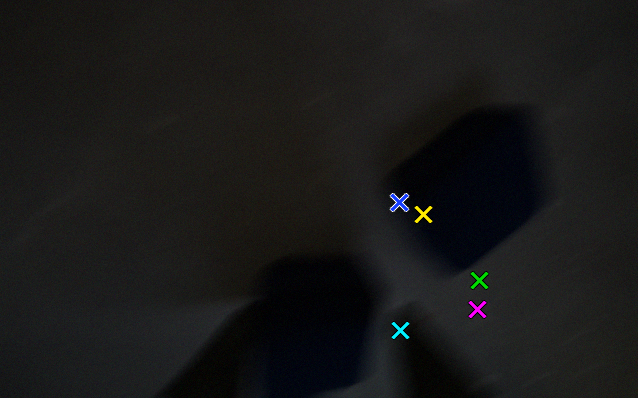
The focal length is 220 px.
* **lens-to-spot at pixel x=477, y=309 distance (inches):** 6.0
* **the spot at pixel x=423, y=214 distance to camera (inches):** 3.6
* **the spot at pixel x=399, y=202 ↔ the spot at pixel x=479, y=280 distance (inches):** 3.8
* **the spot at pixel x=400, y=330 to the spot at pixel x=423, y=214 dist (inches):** 1.7
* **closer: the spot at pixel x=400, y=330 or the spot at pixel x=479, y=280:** spot at pixel x=400, y=330
